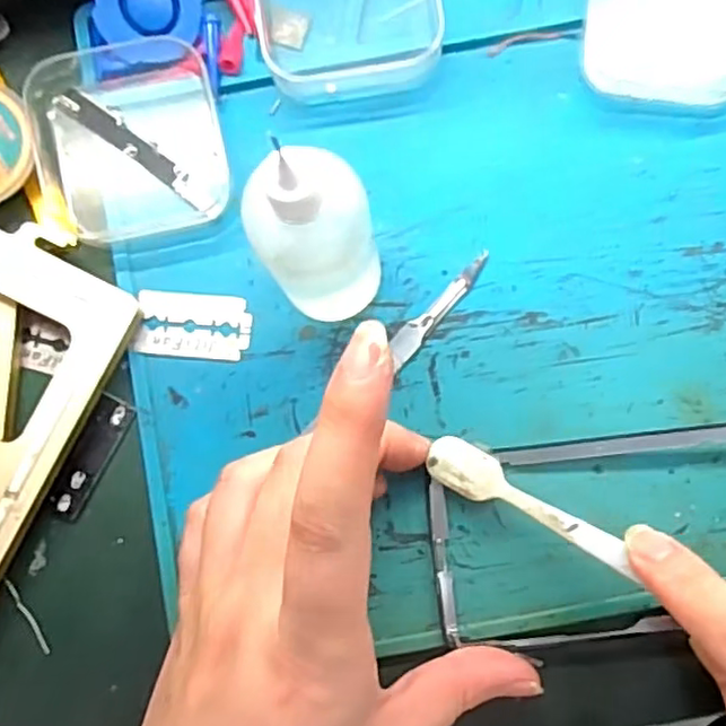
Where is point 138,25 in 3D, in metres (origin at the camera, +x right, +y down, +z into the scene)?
(-0.077, -0.114, 0.268)

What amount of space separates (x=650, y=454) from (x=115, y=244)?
203 mm

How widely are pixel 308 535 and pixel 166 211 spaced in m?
0.147

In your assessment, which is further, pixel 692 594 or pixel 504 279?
pixel 504 279

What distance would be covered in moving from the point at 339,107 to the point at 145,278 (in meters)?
0.093

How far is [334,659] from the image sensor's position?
0.175m

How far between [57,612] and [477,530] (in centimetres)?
14.9

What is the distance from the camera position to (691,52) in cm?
26.5

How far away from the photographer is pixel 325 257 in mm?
208

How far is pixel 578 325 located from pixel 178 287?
14.3 cm

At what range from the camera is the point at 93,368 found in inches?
9.87

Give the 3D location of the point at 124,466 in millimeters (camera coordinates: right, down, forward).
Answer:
(-83, 38, 253)

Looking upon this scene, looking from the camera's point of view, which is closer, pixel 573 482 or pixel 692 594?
pixel 692 594

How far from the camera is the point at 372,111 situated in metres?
0.270

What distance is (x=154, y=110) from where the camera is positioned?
0.272 m

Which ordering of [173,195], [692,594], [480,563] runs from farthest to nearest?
1. [173,195]
2. [480,563]
3. [692,594]

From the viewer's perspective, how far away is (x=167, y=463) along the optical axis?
0.827 ft

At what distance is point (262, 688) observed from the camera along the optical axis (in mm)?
179

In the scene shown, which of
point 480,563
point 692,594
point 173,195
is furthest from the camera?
point 173,195

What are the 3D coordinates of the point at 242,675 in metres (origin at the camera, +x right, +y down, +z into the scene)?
(-0.032, 0.084, 0.183)

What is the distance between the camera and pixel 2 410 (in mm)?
256

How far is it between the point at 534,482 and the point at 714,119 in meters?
0.146

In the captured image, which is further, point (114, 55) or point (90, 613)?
point (114, 55)
